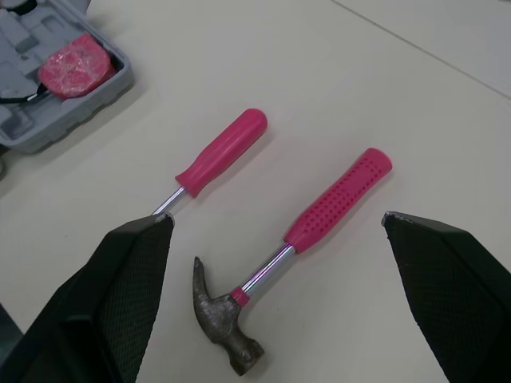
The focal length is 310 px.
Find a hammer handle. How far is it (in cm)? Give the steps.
Location: (322, 215)
Edges: (327, 190), (348, 211)
Size in pixels = √((348 − 327)² + (211 − 190)²) = 30 px
Real size ≈ 2.1 cm
Depth = focal length × real size ÷ size in pixels = 310 × 2.1 ÷ 30 = 21.7 cm
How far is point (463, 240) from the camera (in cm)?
7.3
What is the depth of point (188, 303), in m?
0.209
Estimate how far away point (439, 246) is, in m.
0.074
